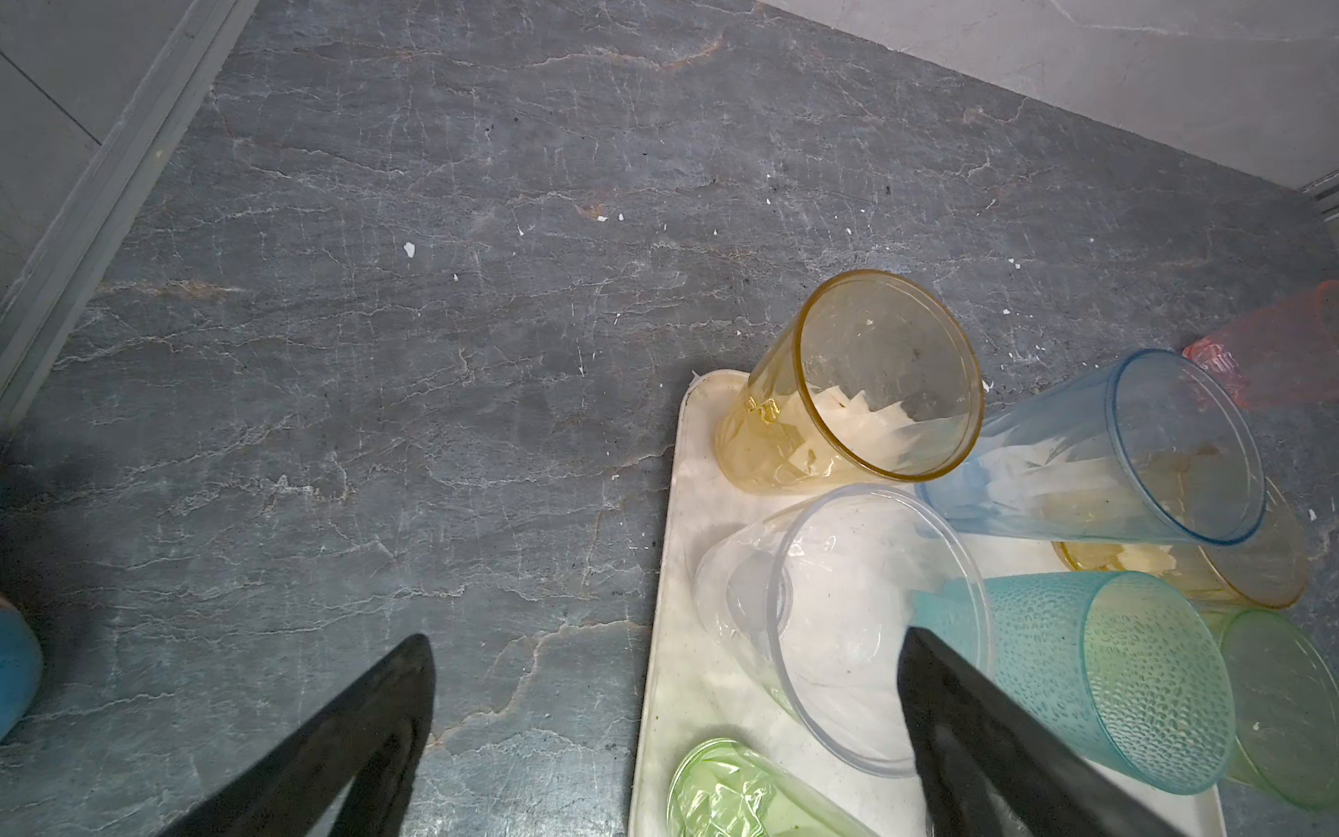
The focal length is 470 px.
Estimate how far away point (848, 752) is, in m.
0.144
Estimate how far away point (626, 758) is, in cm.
25.1
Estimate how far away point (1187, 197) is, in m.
0.510
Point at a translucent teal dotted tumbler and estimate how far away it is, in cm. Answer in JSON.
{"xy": [1109, 660], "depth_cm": 19.9}
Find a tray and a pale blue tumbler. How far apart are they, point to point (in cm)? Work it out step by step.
Tray: pixel (704, 699), depth: about 26.4 cm
Pale blue tumbler: pixel (1123, 457), depth: about 19.8 cm
Difference in the image plane: about 21.9 cm
Depth difference = 26.4 - 19.8 = 6.6 cm
Total distance = sqrt(difference in the image plane^2 + depth difference^2) = sqrt(21.9^2 + 6.6^2) = 22.9 cm
